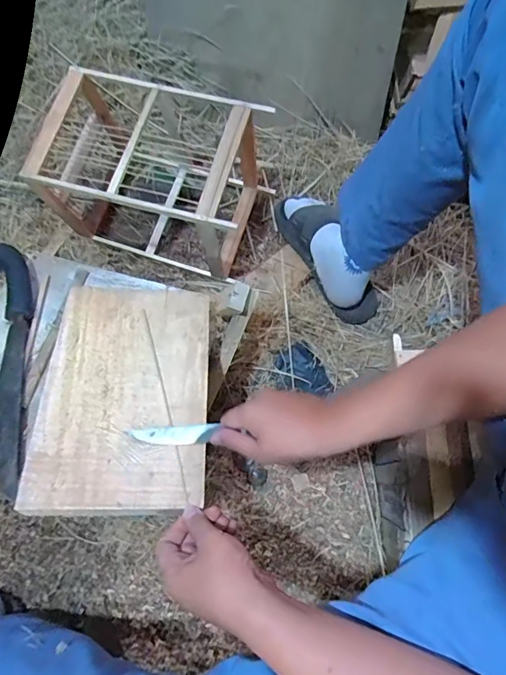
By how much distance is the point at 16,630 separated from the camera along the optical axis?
552mm

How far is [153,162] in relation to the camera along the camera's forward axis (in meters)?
0.862

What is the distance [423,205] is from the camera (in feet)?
1.899

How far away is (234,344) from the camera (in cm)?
61.6

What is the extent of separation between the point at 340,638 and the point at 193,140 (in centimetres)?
89.0

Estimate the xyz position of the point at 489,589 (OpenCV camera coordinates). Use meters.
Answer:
(0.188, 0.200, 0.346)

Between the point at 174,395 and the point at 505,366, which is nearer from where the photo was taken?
the point at 505,366

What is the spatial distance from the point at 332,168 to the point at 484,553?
28.09 inches

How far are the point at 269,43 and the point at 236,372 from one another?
0.635 metres

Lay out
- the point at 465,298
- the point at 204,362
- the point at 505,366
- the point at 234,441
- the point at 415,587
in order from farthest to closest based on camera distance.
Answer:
the point at 465,298 → the point at 204,362 → the point at 234,441 → the point at 415,587 → the point at 505,366

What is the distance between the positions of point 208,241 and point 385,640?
1.899 feet

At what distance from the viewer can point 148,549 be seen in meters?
0.652

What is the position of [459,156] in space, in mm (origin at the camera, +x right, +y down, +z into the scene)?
(238, -209, 503)

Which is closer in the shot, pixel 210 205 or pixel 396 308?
pixel 210 205

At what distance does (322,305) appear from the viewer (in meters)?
0.803

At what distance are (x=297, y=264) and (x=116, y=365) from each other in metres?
0.424

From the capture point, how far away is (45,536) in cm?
67.1

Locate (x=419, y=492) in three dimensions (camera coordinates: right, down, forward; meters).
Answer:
(0.185, 0.173, 0.485)

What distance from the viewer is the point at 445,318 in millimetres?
758

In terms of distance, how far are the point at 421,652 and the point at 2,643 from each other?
484 millimetres

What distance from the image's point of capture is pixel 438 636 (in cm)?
33.5

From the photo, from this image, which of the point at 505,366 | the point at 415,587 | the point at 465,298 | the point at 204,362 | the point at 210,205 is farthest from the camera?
the point at 465,298

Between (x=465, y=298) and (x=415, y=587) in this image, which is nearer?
(x=415, y=587)
